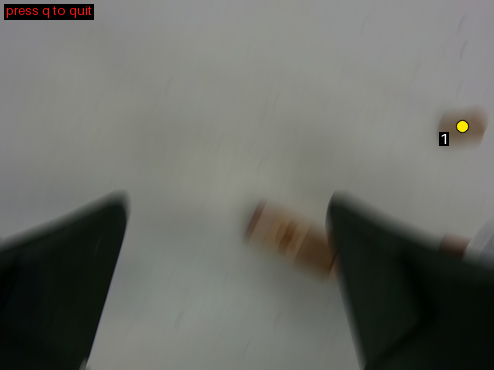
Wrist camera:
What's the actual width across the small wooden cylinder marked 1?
1.1 inches

